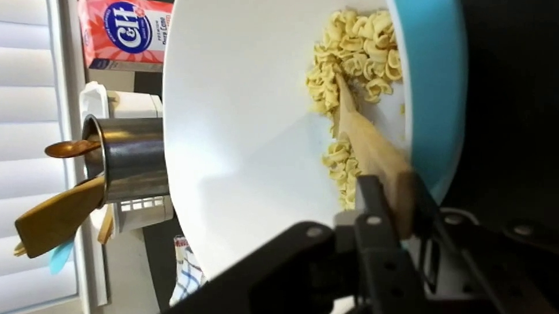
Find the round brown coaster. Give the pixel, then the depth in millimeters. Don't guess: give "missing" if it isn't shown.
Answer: missing
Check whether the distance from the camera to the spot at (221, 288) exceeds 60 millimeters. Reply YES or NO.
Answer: YES.
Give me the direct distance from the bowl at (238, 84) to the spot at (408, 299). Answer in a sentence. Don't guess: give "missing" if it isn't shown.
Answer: As the crow flies, the bowl at (238, 84) to the spot at (408, 299) is 355 millimeters.
